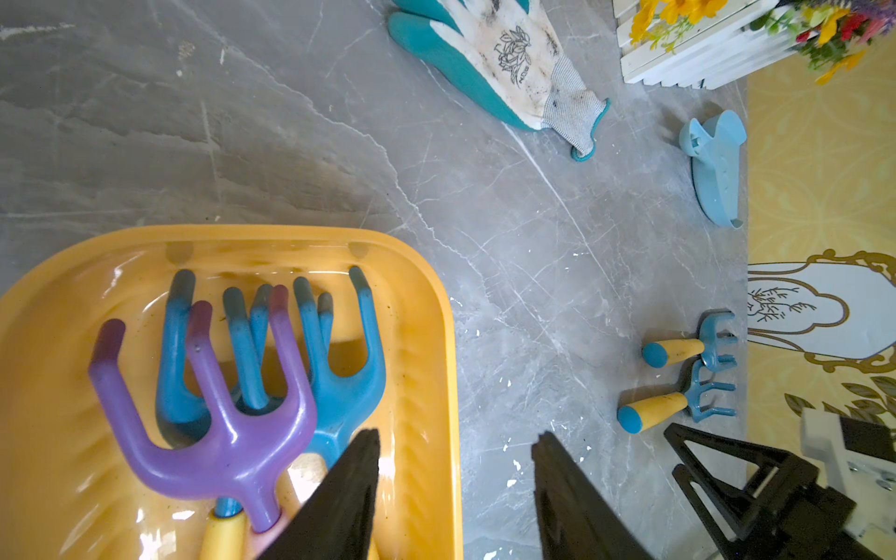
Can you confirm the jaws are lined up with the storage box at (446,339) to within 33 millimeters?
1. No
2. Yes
2
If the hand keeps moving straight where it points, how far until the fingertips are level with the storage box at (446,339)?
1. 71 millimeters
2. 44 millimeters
1
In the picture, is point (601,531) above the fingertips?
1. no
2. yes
1
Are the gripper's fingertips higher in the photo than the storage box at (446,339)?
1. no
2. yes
1
